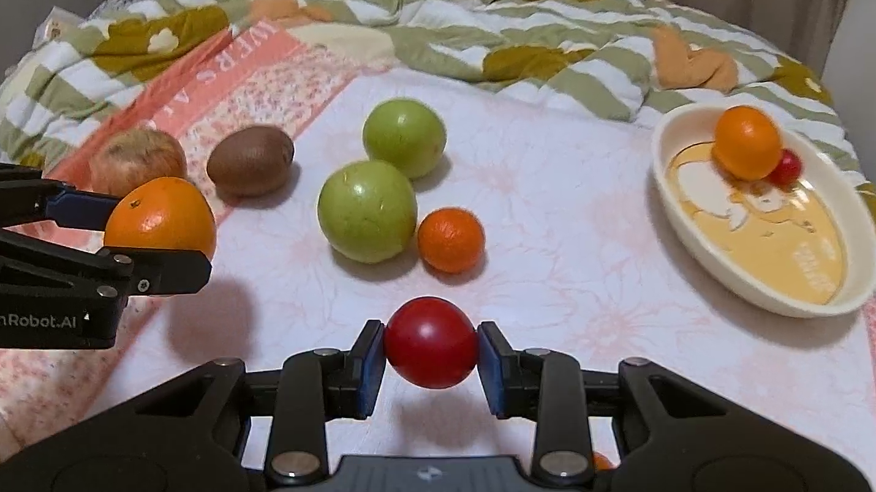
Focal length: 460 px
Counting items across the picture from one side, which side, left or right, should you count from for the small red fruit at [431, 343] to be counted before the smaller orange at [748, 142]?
left

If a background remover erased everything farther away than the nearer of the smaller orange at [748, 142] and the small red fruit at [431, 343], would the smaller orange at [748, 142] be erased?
yes

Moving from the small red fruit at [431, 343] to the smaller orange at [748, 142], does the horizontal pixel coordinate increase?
yes

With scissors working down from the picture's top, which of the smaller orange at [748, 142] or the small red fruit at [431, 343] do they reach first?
the smaller orange

